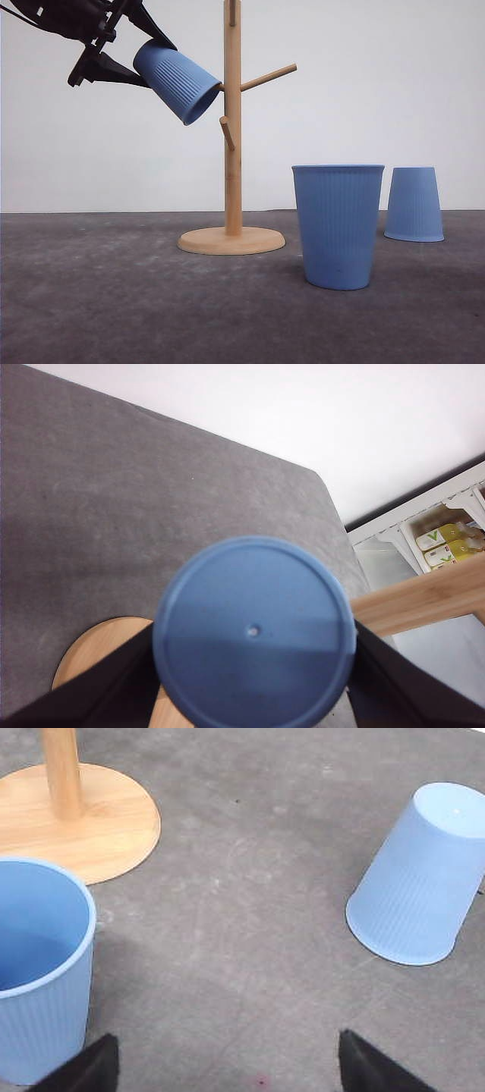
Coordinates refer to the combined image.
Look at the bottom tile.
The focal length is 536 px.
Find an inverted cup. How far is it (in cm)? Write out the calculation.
Location: (428, 873)
Edge pixels: (383, 958), (468, 788)
Apparent size = √((468 - 383)² + (958 - 788)²) = 190 px
Physical size ≈ 12.7 cm
Depth = focal length × physical size / apparent size = 536 × 12.7 / 190 = 35.8 cm
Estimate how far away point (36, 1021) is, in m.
0.24
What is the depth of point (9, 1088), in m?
0.30
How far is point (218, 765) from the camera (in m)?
0.53
